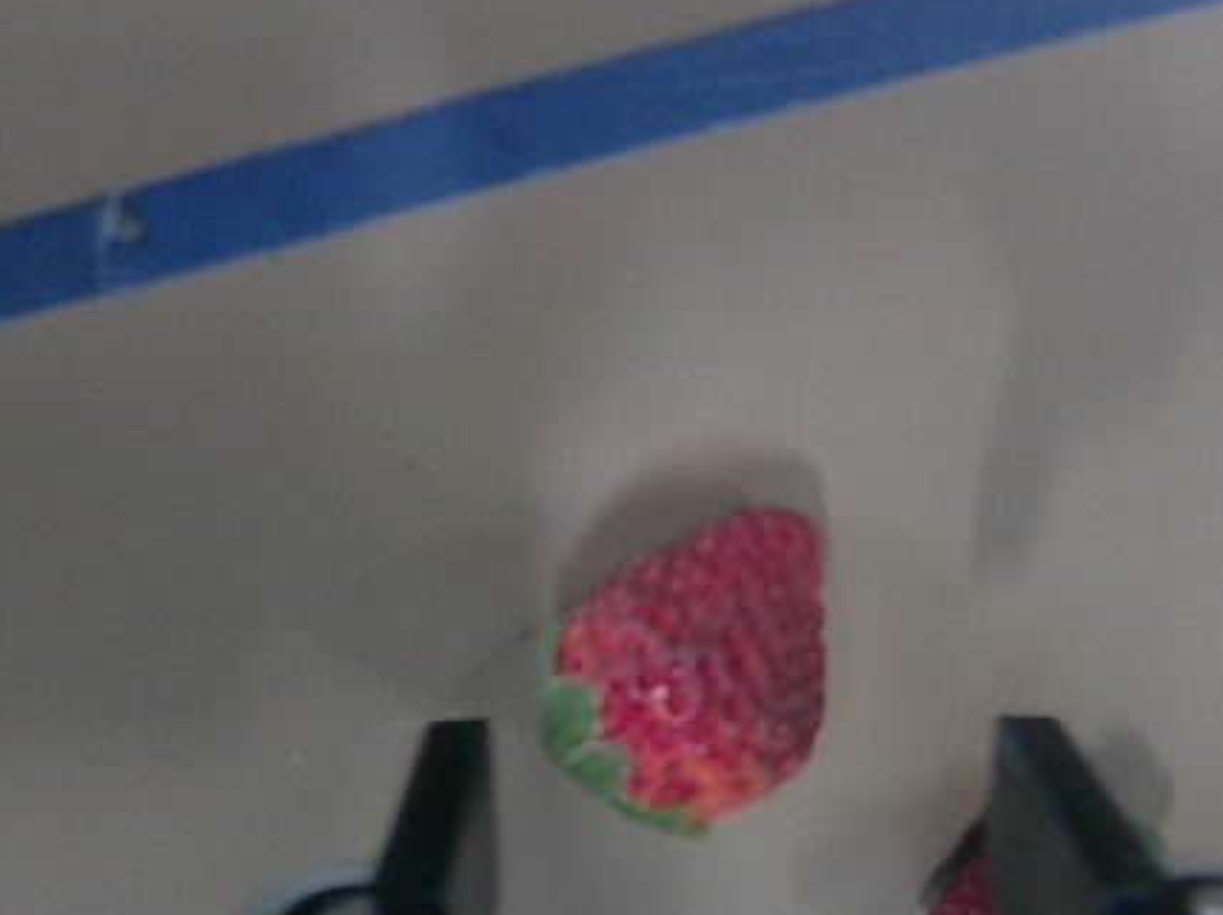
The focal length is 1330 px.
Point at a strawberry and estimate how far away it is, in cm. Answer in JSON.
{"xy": [679, 705], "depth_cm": 14.3}
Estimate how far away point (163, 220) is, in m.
0.130
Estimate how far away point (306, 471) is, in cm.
14.7
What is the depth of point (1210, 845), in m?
0.217
